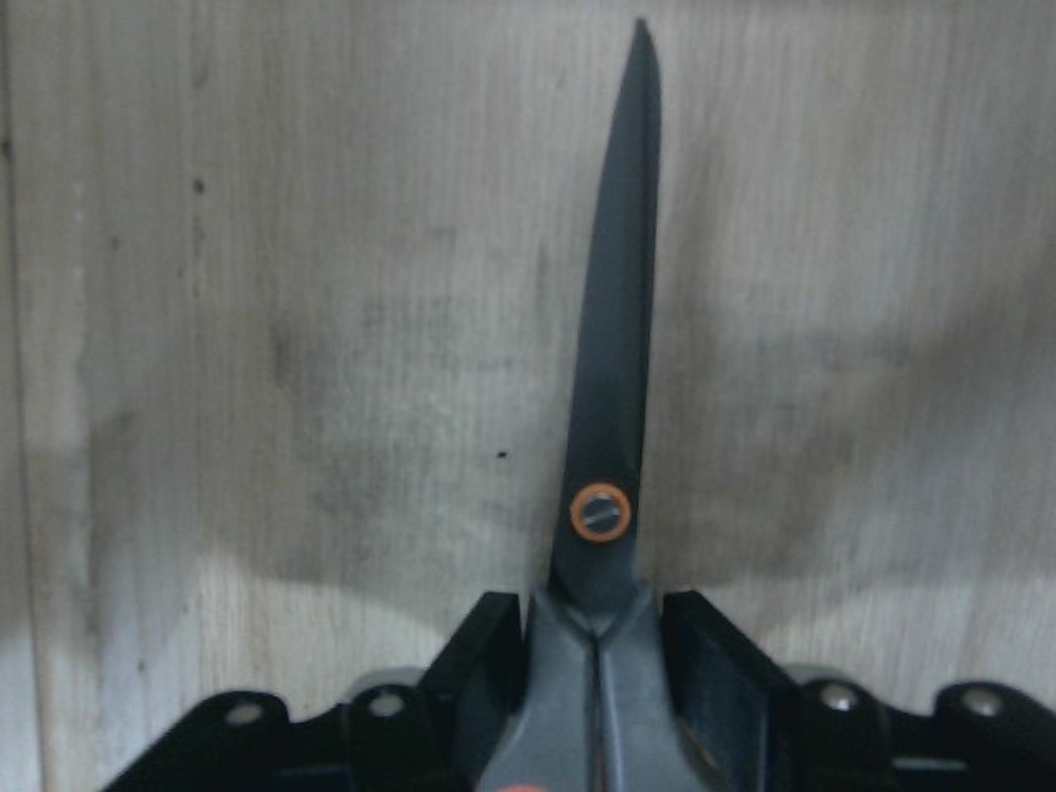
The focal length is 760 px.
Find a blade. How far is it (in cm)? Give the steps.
Pixel: (591, 576)
Opposite edges: (590, 619), (622, 78)
Span in the image = √((622 - 590)² + (619 - 78)²) = 542 px
Real span ≈ 9.8 cm
Depth = focal length × real span / span in the image = 760 × 9.8 / 542 = 13.7 cm
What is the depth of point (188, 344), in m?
0.142
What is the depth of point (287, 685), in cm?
15.6
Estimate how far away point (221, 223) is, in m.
0.142
